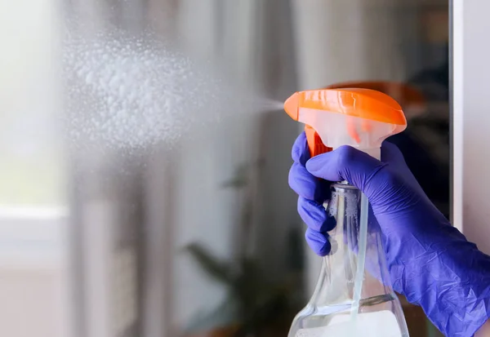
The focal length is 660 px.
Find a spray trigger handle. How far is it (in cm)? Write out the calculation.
Position in the image: (314, 142)
Edges: (305, 125), (321, 153)
Apparent span = √((321 − 305)² + (153 − 125)²) = 32 px
True span ≈ 2.8 cm
Distance from the camera = focal length × true span ÷ apparent span = 660 × 2.8 ÷ 32 = 57.7 cm
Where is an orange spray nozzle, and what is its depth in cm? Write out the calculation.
Position in the image: (346, 117)
Edges: (284, 109), (405, 122)
Apparent span = √((405 − 284)² + (122 − 109)²) = 122 px
True span ≈ 9.6 cm
Distance from the camera = focal length × true span ÷ apparent span = 660 × 9.6 ÷ 122 = 51.9 cm
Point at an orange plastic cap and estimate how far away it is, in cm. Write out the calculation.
Position in the image: (348, 104)
Edges: (287, 99), (402, 111)
Apparent span = √((402 − 287)² + (111 − 99)²) = 116 px
True span ≈ 8.8 cm
Distance from the camera = focal length × true span ÷ apparent span = 660 × 8.8 ÷ 116 = 50.1 cm
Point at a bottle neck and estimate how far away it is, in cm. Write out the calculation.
Position in the image: (350, 252)
Edges: (345, 182), (350, 303)
Apparent span = √((350 − 345)² + (303 − 182)²) = 121 px
True span ≈ 10.4 cm
Distance from the camera = focal length × true span ÷ apparent span = 660 × 10.4 ÷ 121 = 56.7 cm
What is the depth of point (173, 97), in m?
0.673
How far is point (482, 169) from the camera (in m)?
0.607
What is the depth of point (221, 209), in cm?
67.1
